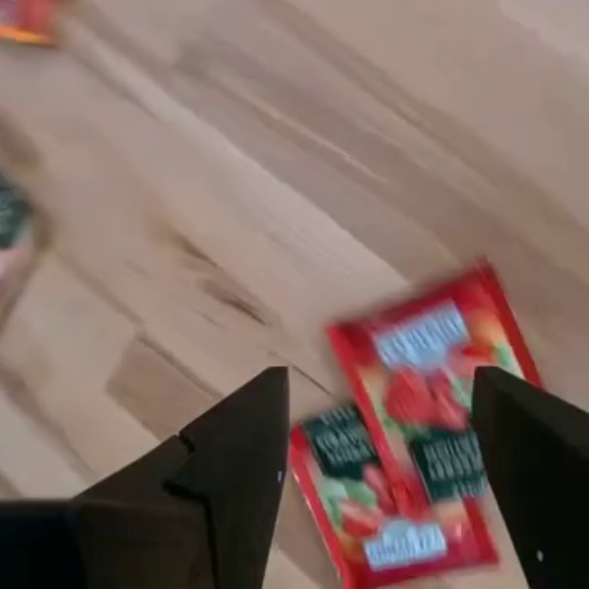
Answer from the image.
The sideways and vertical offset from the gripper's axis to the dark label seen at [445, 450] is 1.1 inches right and 2.5 inches down.
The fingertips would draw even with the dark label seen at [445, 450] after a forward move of 2.5 inches.
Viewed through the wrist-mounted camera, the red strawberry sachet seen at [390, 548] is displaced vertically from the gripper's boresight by 4.3 inches down.
